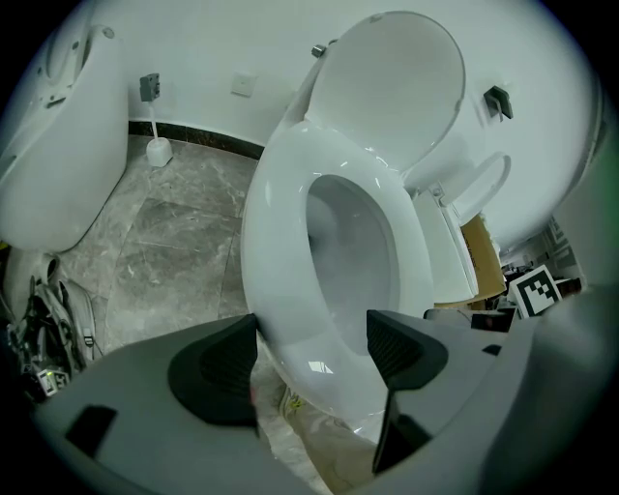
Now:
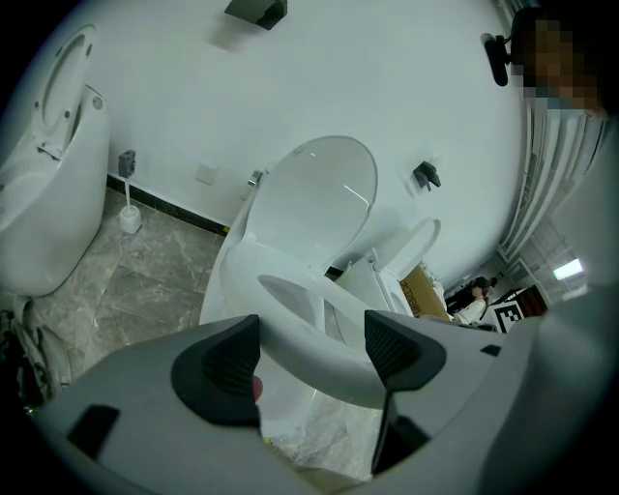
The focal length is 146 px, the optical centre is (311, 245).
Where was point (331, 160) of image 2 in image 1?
[411, 38]
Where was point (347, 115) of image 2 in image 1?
out of view
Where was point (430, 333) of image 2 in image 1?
on the gripper
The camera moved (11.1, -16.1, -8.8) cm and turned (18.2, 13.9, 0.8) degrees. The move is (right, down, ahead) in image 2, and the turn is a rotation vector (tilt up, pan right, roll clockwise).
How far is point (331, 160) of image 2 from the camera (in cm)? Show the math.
Match in image 1: (411, 38)
Lens distortion: too large to triangulate
Depth by eye ≈ 35.6 cm
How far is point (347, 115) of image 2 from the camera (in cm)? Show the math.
Match in image 1: out of view, so can't triangulate
Depth by eye ≈ 47.9 cm
